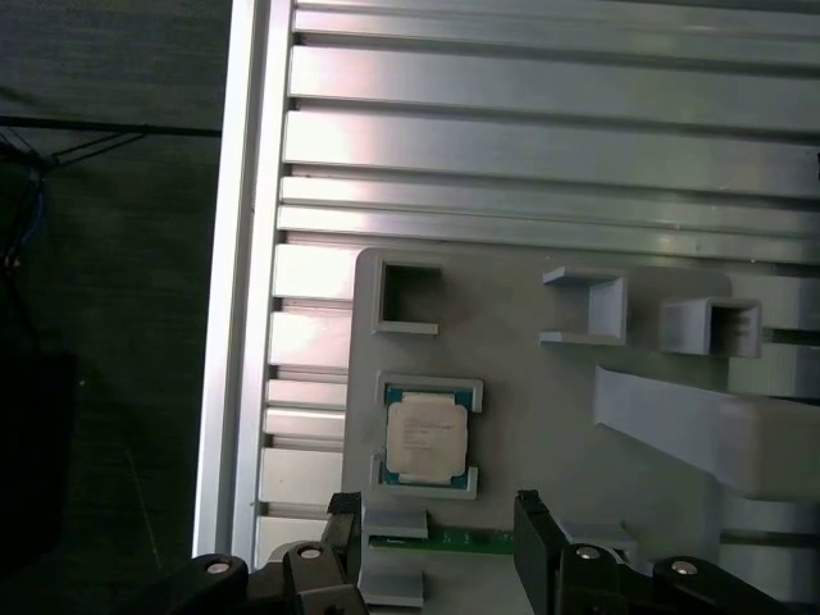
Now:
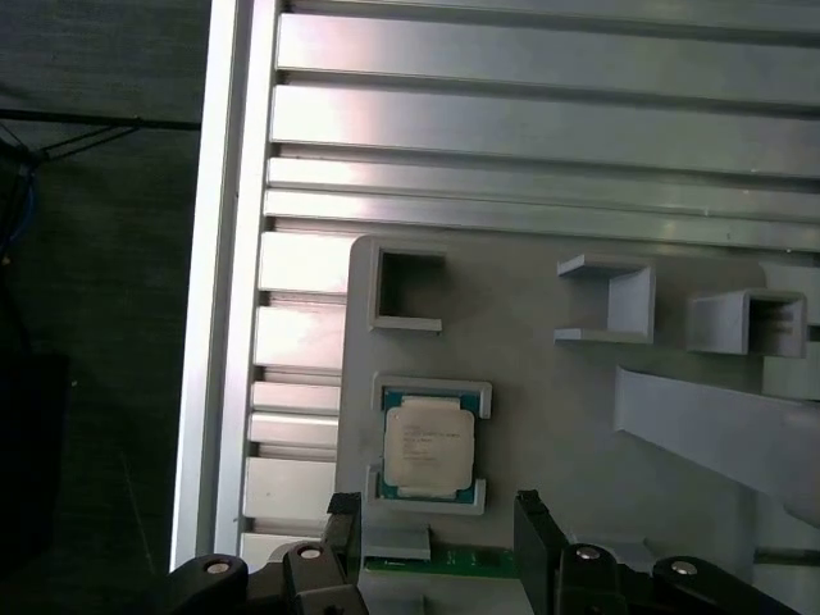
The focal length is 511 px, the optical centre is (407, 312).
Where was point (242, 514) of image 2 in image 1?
[258, 499]
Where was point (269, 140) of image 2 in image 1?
[282, 160]
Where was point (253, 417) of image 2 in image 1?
[267, 411]
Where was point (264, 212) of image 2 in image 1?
[278, 226]
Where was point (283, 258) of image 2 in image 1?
[295, 267]
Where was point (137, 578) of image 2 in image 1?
[144, 572]
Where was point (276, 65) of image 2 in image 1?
[288, 93]
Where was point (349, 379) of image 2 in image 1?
[354, 378]
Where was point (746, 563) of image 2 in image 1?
[714, 543]
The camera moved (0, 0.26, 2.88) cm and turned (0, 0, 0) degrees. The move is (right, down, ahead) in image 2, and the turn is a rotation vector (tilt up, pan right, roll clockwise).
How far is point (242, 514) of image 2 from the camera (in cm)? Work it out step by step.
Same point in image 1: (258, 499)
Lens distortion: small
Corrected for the turn = (258, 499) rotated by (0, 0, 0) degrees = (258, 499)
Disparity in x = 258 - 242 = 16 px
Pixels from centre = 258 - 407 = -149 px
Depth = (focal length × move right - pixels from centre × move ahead) / disparity = (511 × 0 - (-149) × 2.88) / 16 = (0 - (-429.12)) / 16 = 429.12 / 16 = 26.8 cm
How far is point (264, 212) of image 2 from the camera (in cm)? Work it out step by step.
Same point in image 1: (278, 226)
Lens distortion: small
Corrected for the turn = (278, 226) rotated by (0, 0, 0) degrees = (278, 226)
Disparity in x = 278 - 264 = 14 px
Pixels from centre = 278 - 407 = -129 px
Depth = (focal length × move right - pixels from centre × move ahead) / disparity = (511 × 0 - (-129) × 2.88) / 14 = (0 - (-371.52)) / 14 = 371.52 / 14 = 26.5 cm
